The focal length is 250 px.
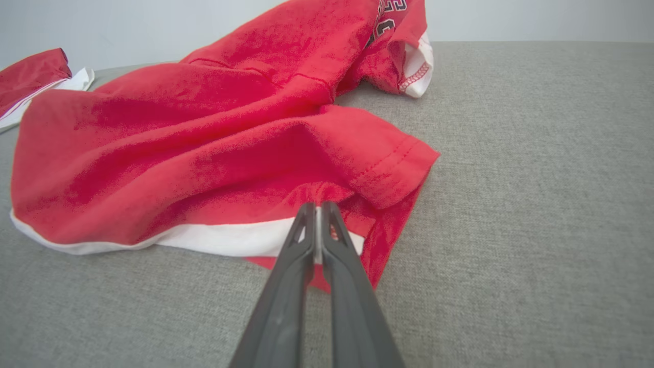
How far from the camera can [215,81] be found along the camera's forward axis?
162mm

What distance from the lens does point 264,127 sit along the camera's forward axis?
129mm

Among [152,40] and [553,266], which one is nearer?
[553,266]

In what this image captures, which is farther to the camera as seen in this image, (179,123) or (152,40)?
(152,40)

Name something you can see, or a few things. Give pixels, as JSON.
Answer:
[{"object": "white band", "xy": [230, 237]}]

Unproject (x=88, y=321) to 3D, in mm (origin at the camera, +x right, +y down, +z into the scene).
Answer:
(-120, 60, 119)

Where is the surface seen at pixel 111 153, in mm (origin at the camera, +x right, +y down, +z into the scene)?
(-128, -29, 143)

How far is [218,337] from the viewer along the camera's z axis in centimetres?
10.6

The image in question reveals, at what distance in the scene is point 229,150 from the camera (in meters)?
0.131

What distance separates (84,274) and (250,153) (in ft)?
0.387

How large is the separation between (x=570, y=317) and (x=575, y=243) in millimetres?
35

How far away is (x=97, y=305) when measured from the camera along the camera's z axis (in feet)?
0.406

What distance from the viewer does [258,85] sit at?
0.171 m

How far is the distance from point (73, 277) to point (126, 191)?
0.199 ft

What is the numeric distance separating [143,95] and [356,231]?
15.6cm

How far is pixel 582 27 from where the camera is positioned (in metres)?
0.372

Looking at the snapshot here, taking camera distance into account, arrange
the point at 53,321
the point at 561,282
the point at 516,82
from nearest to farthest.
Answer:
the point at 561,282 < the point at 53,321 < the point at 516,82

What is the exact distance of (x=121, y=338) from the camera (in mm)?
112
